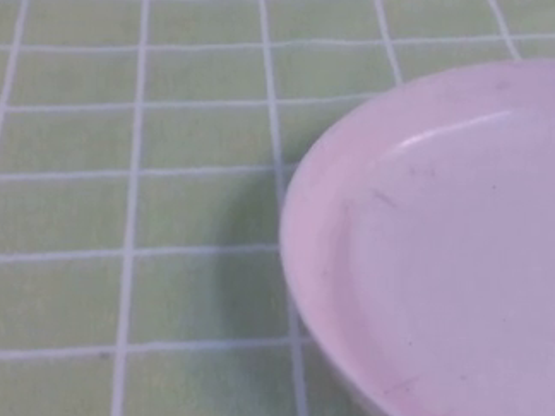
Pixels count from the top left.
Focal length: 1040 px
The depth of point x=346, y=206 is 324 millimetres.
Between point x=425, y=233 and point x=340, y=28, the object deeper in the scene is point x=340, y=28.
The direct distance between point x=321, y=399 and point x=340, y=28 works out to 192 millimetres.
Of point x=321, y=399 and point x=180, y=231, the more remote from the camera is point x=180, y=231.
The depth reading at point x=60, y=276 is 307 millimetres.
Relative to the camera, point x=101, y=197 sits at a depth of 335 millimetres.
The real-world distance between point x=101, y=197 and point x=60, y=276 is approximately 38 millimetres.
